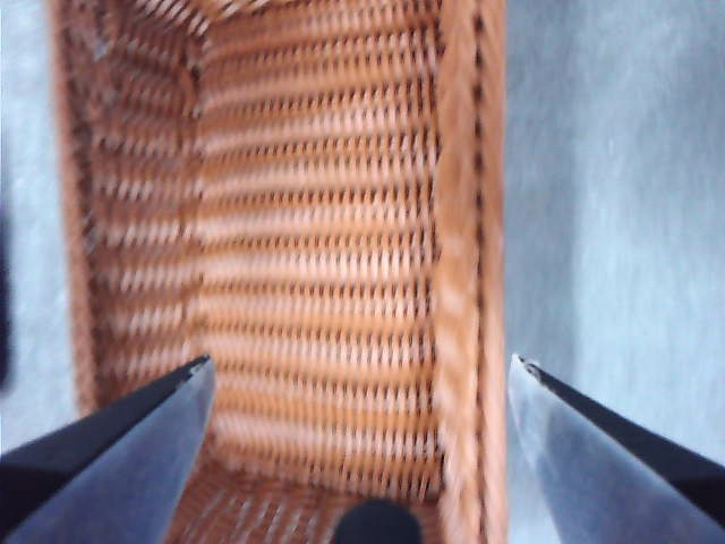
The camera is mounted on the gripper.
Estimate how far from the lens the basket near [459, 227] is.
17.3 centimeters
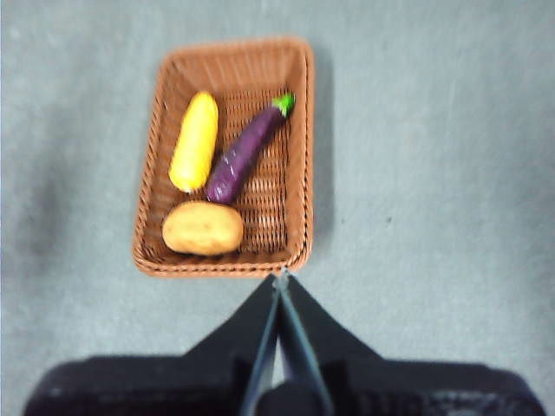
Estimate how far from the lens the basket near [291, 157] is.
45.9 centimeters
